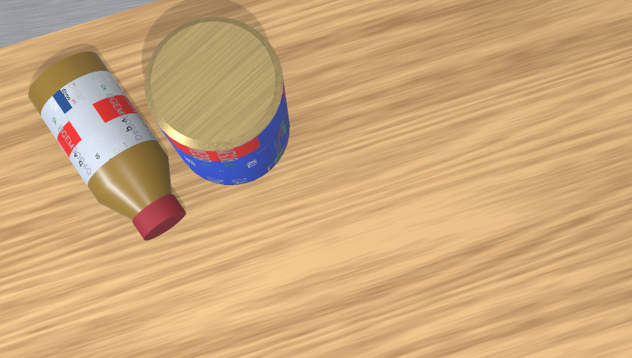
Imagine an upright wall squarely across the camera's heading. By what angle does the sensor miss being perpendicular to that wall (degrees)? 11
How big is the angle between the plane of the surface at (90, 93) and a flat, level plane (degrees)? 21
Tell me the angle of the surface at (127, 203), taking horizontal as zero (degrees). 44
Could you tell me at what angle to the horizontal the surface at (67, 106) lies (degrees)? 15
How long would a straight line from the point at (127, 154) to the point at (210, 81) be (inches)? 3.4
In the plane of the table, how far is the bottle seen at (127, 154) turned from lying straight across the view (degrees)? 55
